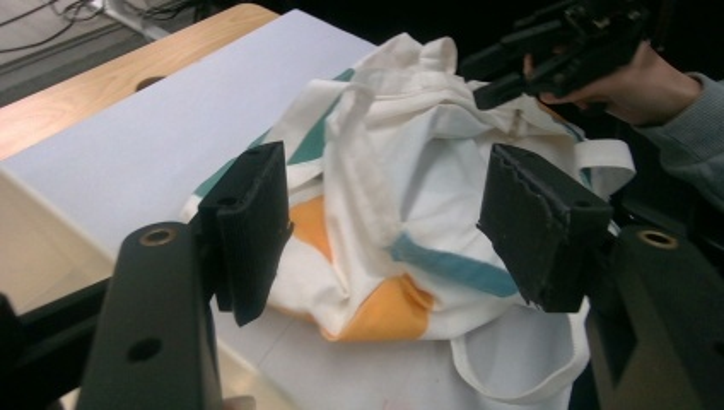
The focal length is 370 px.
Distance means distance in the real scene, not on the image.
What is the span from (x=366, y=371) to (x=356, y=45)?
17.42 inches

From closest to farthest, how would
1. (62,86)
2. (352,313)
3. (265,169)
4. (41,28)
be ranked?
(265,169), (352,313), (62,86), (41,28)

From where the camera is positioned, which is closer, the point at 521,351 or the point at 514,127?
the point at 521,351

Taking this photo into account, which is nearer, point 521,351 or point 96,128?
point 521,351

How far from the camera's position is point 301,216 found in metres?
0.294

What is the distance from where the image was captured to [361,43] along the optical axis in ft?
1.764

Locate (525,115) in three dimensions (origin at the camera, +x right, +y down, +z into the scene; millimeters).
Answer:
(179, -99, 406)

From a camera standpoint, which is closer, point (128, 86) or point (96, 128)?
point (96, 128)

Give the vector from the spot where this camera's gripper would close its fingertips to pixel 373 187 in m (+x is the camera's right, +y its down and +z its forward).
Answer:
(0.003, -0.008, 0.160)

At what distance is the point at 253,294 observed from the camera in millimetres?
87

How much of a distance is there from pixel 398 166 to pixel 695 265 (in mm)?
267

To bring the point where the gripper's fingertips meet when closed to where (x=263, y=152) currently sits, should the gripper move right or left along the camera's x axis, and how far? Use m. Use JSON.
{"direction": "left", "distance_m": 0.032}

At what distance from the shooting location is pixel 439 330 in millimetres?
258

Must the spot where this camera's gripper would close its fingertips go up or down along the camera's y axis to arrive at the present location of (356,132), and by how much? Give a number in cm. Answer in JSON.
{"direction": "up", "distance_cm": 5.3}

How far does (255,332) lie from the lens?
26.1 cm

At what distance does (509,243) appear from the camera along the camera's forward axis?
0.324ft

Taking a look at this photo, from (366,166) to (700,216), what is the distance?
365mm

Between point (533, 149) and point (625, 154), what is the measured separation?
0.106 metres

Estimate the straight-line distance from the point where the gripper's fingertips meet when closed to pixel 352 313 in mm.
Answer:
157

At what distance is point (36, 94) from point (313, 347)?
43.1cm

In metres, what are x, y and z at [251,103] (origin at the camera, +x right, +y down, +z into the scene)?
(-0.126, -0.116, 0.422)

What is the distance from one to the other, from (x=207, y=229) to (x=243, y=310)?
0.021 meters

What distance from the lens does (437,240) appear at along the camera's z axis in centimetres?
32.8

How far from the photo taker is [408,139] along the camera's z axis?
34.4cm

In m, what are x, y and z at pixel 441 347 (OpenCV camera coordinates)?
(0.059, 0.106, 0.274)

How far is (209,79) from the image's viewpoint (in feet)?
1.443

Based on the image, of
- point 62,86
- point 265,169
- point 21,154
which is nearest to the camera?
point 265,169
